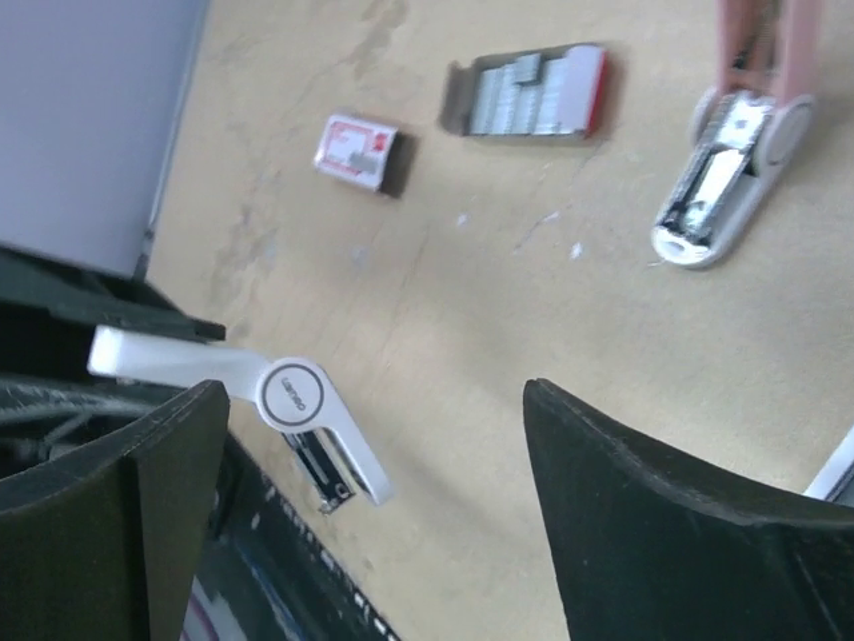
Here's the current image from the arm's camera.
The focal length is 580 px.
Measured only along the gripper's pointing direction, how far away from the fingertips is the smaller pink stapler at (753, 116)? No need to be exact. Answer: about 9 cm
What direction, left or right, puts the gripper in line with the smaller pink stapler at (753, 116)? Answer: right
